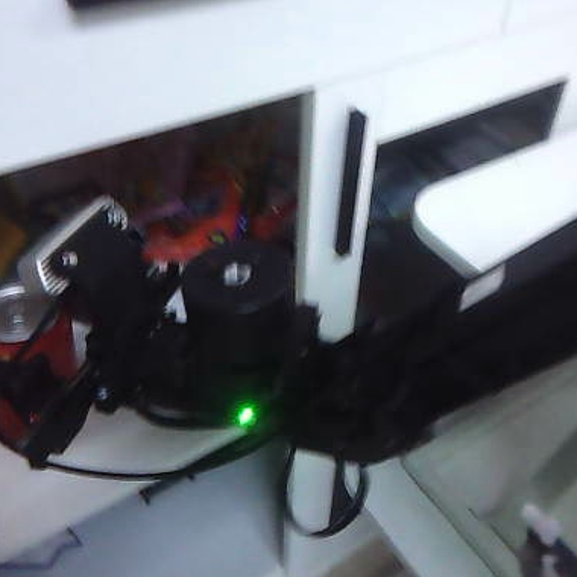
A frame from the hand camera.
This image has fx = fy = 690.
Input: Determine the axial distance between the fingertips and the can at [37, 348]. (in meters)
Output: About 0.281 m
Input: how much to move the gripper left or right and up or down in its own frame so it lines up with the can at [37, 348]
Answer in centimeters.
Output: Left 17.0 cm / down 17.9 cm
